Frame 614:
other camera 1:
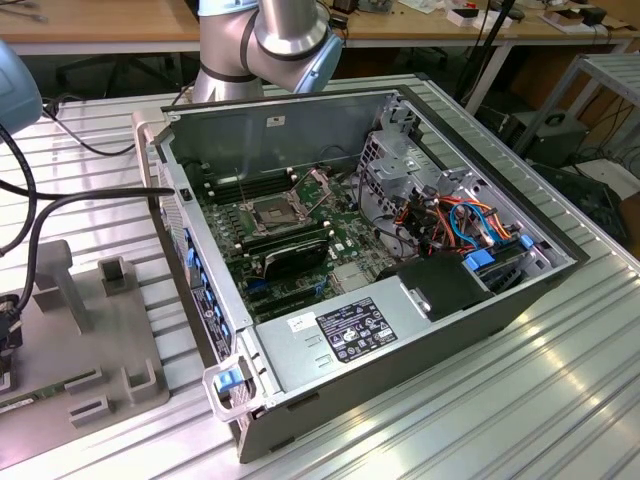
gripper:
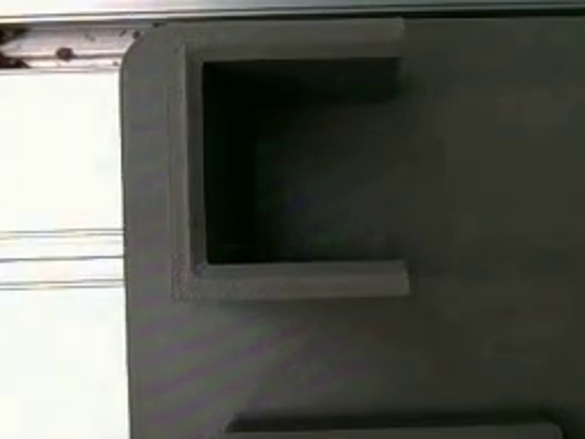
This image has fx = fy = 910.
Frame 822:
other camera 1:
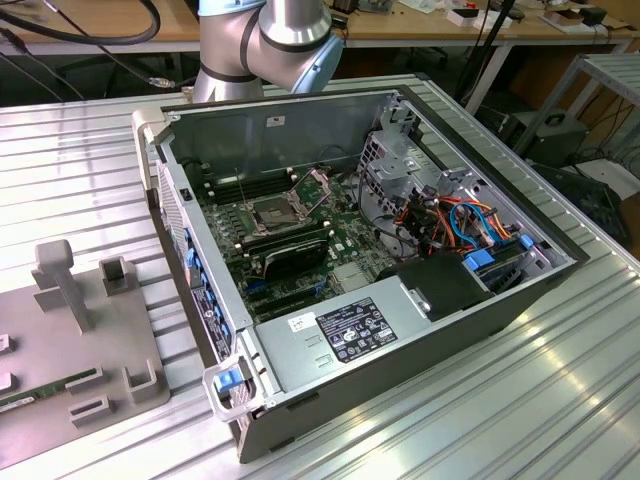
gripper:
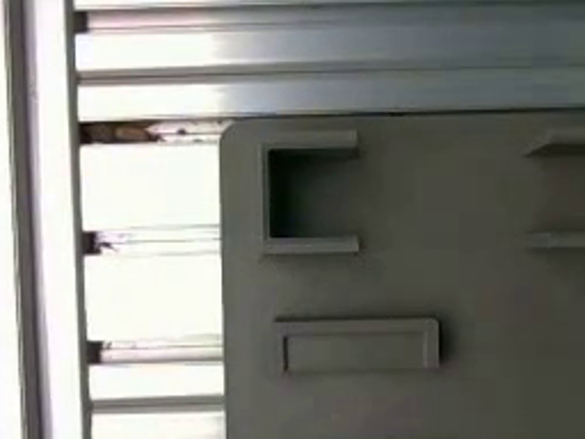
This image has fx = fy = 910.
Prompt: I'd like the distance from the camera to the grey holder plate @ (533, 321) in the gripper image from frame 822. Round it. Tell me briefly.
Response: Depth: 32 centimeters.

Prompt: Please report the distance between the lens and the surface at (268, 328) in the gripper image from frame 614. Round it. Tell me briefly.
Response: Maybe 16 centimeters.

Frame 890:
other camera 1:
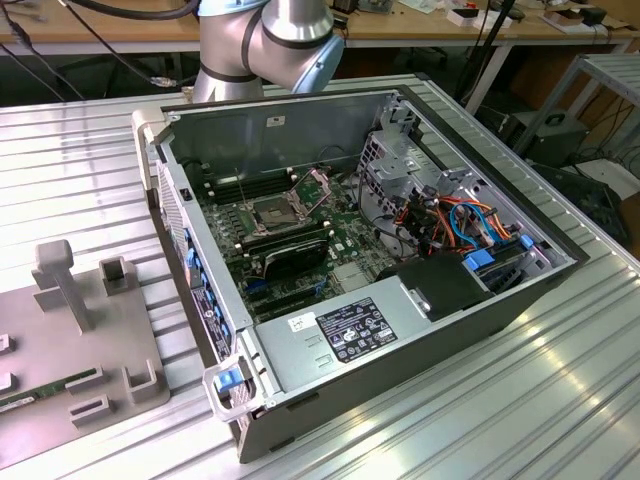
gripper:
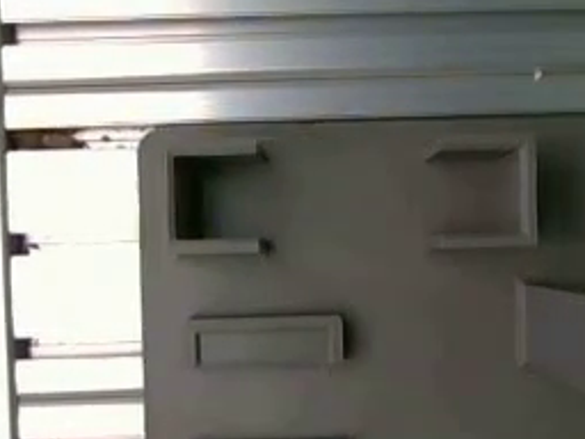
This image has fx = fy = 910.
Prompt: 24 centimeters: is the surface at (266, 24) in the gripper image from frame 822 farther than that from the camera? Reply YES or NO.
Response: YES

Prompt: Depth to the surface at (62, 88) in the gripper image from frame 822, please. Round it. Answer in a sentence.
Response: It's about 33 centimeters away.

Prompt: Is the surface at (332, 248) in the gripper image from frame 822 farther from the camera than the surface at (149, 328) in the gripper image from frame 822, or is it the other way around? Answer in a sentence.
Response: I'd go with the surface at (149, 328) in the gripper image from frame 822.

